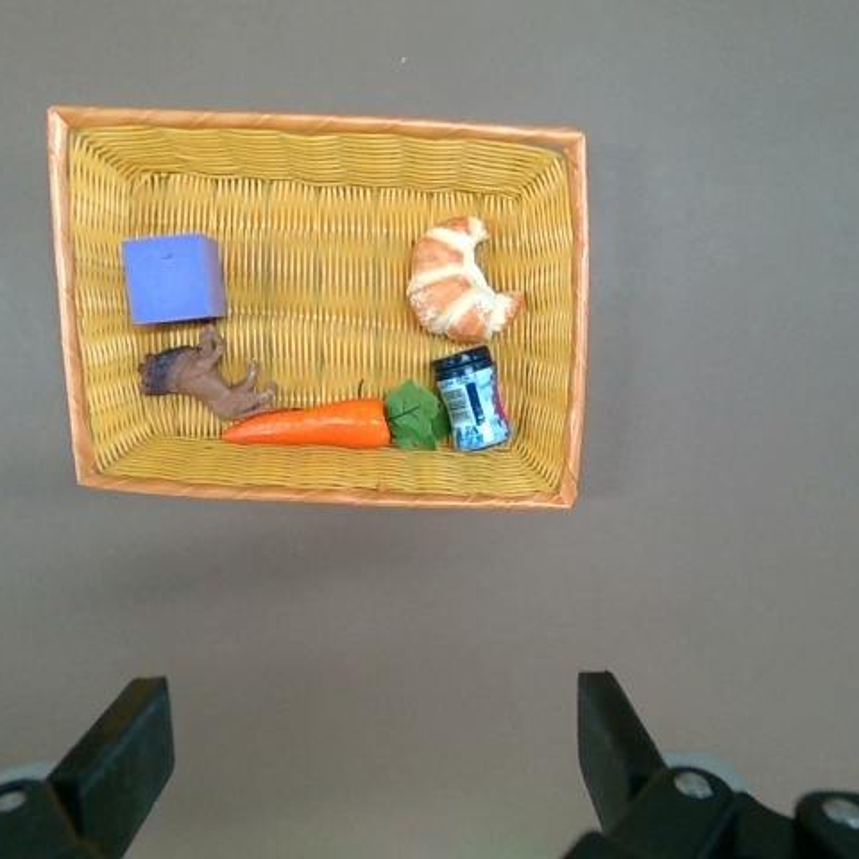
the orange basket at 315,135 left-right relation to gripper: Left
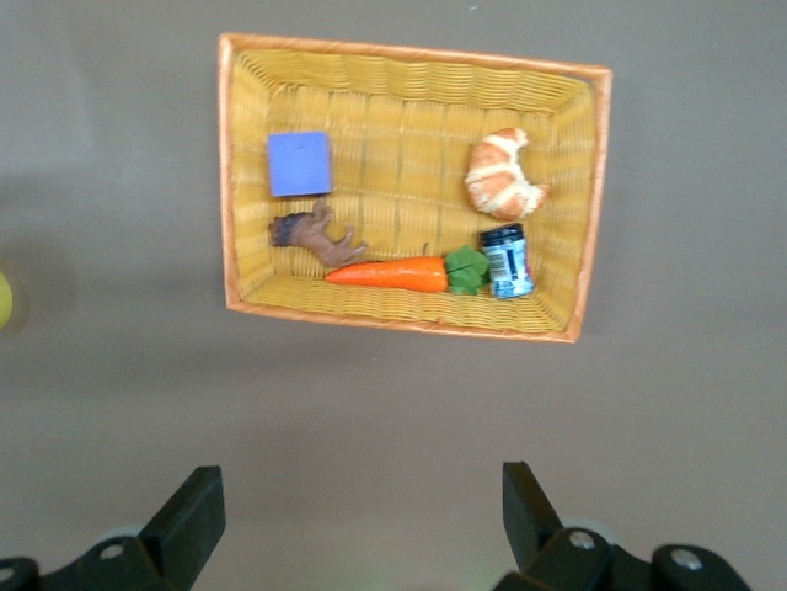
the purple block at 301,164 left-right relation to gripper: Left
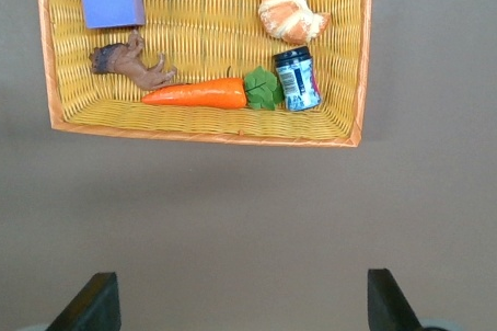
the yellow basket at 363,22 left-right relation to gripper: Right
